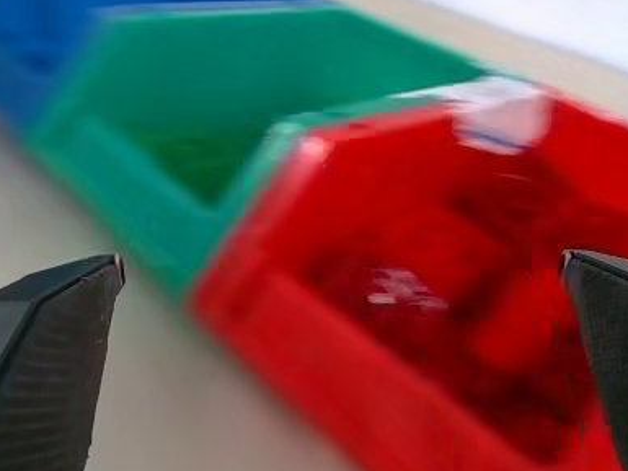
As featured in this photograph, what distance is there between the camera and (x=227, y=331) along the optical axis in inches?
7.90

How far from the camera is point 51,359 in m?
0.074

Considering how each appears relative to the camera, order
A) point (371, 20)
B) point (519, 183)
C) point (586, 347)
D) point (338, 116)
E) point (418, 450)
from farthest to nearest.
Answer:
point (371, 20) > point (519, 183) > point (338, 116) > point (418, 450) > point (586, 347)

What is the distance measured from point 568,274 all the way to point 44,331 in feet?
0.251

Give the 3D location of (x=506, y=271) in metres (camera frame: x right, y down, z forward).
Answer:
(0.066, 0.012, 0.220)

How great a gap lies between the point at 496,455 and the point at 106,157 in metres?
0.180

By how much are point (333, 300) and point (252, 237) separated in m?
0.035

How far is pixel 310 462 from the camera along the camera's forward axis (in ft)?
0.611

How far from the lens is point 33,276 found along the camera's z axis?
0.285 feet

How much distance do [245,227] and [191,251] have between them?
0.025 meters

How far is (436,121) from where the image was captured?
0.747 ft

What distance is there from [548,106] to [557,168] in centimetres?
2.7

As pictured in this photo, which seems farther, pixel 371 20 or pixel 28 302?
pixel 371 20

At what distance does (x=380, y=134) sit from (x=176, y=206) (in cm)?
7.3

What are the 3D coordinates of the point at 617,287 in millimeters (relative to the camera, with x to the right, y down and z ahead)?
(41, 7, 86)

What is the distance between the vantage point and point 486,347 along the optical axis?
194 mm

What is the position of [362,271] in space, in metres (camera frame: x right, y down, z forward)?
(0.016, 0.012, 0.214)

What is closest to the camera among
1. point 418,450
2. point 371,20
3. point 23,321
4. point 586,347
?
point 23,321

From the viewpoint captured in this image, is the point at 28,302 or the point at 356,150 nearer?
the point at 28,302

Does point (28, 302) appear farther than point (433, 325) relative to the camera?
No

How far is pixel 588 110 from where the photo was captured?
0.267 meters

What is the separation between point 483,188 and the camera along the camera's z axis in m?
0.262

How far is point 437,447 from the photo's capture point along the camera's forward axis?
15.9 cm
